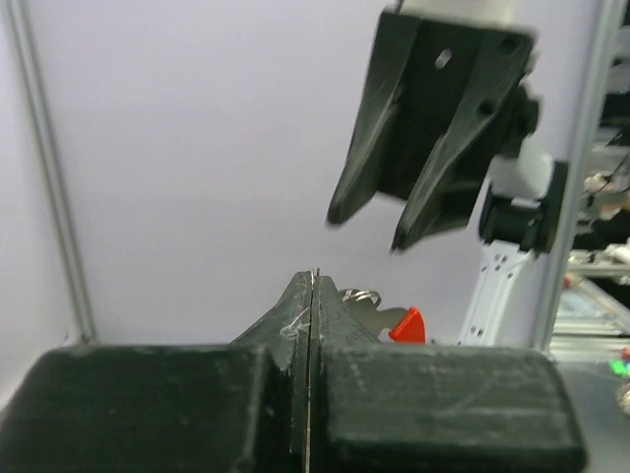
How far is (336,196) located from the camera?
169mm

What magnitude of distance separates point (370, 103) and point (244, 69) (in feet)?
1.920

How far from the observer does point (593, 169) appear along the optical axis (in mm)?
867

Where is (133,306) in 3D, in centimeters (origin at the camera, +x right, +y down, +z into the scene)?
(-41.3, 15.6, 87.1)

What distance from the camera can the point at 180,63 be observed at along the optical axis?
706 millimetres

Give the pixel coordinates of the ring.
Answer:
(361, 294)

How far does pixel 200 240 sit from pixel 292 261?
200 mm

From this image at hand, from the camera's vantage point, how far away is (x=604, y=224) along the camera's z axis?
1.405 meters

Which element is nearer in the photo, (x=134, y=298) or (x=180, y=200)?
(x=180, y=200)

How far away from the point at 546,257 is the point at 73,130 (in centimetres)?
97.5

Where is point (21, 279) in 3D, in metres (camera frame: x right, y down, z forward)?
(-0.557, 0.078, 0.722)

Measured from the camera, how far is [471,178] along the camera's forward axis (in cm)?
20.2

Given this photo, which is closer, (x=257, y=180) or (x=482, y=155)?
(x=482, y=155)

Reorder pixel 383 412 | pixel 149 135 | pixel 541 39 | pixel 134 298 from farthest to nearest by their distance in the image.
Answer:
pixel 134 298
pixel 149 135
pixel 541 39
pixel 383 412

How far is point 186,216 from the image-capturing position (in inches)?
31.35

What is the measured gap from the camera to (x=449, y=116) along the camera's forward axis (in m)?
0.207

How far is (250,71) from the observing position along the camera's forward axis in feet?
2.302

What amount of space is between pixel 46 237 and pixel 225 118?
44.5cm
